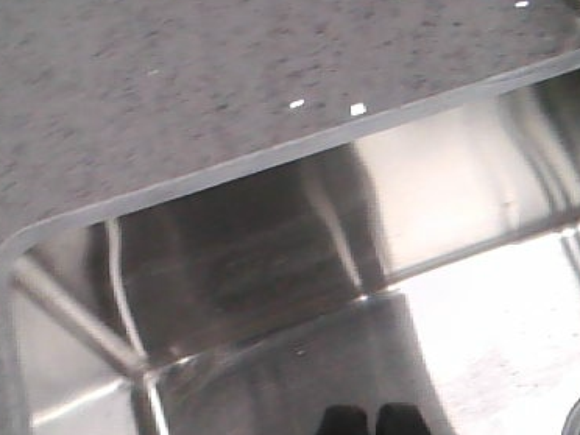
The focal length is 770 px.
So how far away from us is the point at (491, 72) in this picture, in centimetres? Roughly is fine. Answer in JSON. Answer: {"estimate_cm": 33}
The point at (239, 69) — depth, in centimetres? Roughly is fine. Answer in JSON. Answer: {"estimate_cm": 34}
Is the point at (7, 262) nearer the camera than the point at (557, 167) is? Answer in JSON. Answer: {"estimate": true}
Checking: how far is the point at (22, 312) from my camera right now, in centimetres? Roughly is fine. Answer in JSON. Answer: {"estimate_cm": 31}
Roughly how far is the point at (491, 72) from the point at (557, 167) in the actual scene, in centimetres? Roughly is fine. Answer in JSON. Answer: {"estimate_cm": 12}
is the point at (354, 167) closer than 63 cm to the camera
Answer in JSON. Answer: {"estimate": true}
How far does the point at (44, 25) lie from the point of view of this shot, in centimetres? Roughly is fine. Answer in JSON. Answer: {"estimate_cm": 35}
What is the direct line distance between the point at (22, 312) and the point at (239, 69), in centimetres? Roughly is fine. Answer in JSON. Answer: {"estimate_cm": 14}
